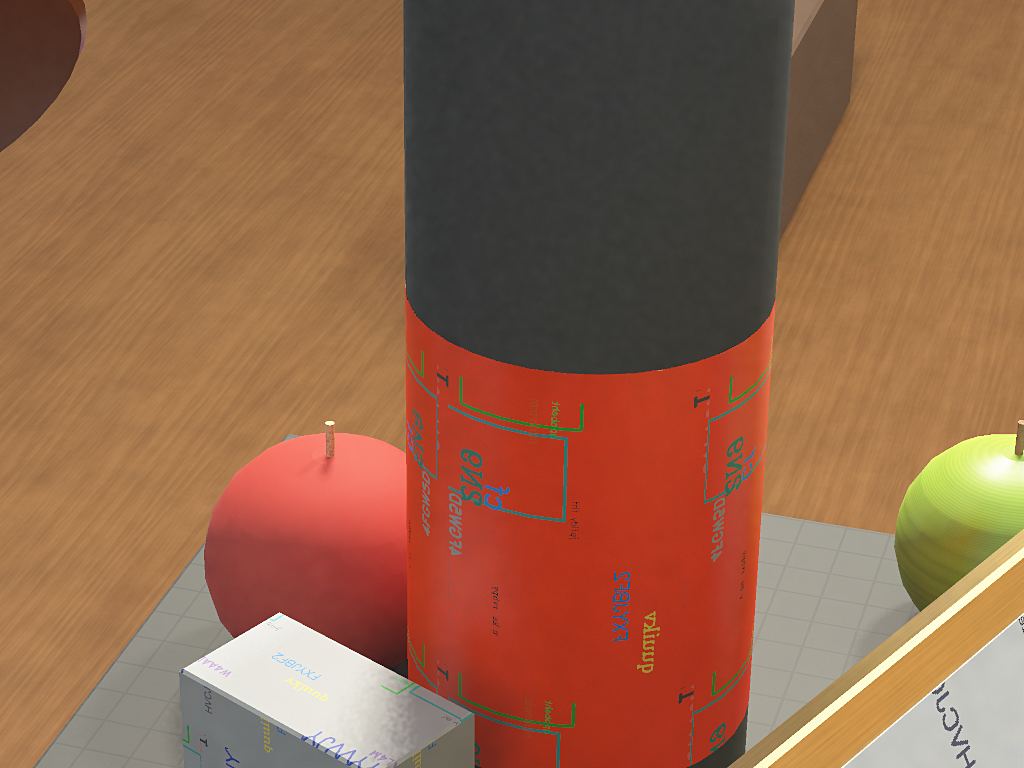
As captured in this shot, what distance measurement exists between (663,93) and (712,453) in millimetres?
95

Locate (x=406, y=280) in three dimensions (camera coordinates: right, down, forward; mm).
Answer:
(-25, -24, 639)

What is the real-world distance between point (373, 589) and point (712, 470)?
0.14 metres

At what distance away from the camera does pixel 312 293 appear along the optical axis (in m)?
2.63

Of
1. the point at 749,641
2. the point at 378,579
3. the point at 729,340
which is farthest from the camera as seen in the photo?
the point at 378,579

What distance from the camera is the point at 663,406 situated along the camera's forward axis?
61.4 centimetres

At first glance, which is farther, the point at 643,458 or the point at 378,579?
the point at 378,579

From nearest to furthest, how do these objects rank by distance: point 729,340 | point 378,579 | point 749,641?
point 729,340 → point 749,641 → point 378,579

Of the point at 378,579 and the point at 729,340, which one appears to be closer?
the point at 729,340

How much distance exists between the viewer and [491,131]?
586mm

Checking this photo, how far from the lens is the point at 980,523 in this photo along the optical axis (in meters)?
0.75

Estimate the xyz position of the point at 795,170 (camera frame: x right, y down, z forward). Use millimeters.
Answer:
(290, -218, 2770)

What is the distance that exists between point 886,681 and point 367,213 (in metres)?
2.38

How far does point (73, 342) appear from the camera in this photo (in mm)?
2541

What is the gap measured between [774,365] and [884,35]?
0.86 meters

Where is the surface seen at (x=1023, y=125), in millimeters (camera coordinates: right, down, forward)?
(570, -288, 3017)

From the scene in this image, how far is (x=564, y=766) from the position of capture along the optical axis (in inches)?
25.95

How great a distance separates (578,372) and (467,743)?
0.321ft

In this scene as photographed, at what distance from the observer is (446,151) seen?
1.960ft

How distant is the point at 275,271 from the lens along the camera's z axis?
8.781 ft

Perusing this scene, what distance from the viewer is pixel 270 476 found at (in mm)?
744

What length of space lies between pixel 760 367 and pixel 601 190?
7.3 centimetres
